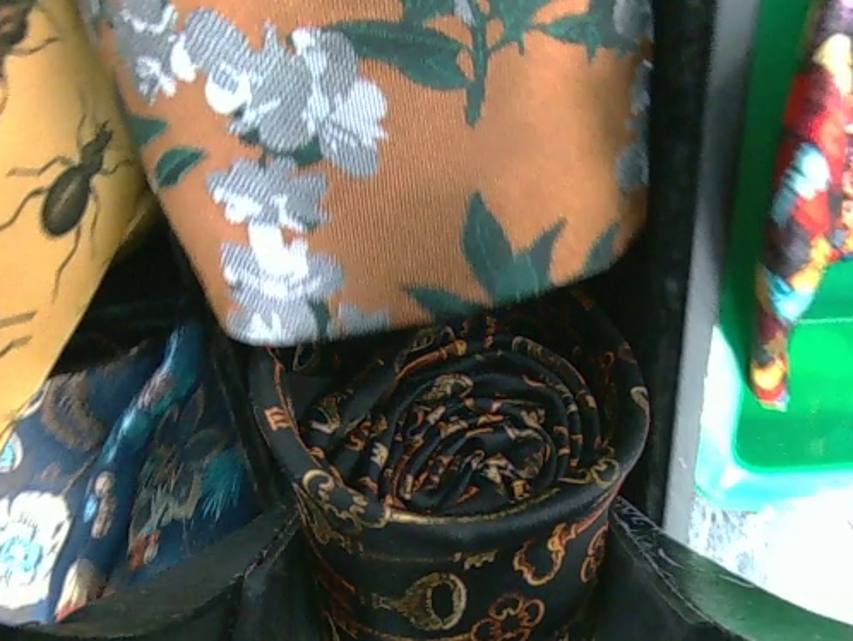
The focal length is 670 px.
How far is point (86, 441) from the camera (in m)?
0.123
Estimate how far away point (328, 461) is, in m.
0.095
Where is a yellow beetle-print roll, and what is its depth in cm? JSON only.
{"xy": [11, 215], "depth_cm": 8.9}
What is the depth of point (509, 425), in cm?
10.4
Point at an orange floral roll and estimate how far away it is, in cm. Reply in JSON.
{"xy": [405, 144], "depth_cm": 8.4}
